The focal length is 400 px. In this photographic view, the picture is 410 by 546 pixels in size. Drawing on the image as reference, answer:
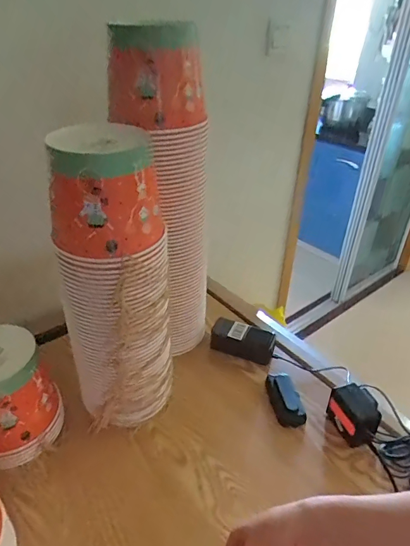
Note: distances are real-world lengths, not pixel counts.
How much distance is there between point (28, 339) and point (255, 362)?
17.03 inches

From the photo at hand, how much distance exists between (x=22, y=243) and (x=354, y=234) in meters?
2.021

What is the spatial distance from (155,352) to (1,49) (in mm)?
522

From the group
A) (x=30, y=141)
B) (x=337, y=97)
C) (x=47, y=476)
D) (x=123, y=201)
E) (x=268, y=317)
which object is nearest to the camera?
(x=123, y=201)

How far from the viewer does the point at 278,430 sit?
69.7 cm

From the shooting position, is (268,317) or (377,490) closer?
(377,490)

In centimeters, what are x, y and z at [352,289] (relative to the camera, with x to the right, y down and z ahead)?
(92.6, 10.2, 254.6)

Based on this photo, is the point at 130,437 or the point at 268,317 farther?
the point at 268,317

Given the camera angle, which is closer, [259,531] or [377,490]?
[259,531]

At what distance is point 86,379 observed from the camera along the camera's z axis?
2.253 feet

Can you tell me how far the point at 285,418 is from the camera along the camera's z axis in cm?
70.9

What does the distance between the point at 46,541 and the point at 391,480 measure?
51.7 cm

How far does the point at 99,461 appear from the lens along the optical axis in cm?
62.2

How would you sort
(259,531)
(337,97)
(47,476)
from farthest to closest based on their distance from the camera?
(337,97)
(47,476)
(259,531)

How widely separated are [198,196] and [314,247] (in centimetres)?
231.8

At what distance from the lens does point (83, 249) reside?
514 millimetres

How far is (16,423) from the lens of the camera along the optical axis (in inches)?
23.69

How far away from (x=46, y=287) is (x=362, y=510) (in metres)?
0.695

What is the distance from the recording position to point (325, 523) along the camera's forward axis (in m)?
0.416

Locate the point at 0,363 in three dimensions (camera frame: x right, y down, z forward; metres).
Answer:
(-0.302, 0.135, 0.599)

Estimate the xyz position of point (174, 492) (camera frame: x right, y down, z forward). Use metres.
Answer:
(-0.045, 0.324, 0.597)

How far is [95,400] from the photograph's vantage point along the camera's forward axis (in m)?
0.701

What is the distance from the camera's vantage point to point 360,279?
8.522 ft
